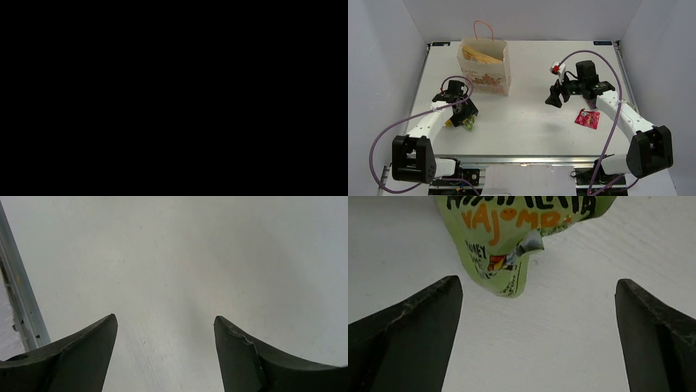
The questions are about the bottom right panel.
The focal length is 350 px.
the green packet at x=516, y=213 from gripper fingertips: 3 cm
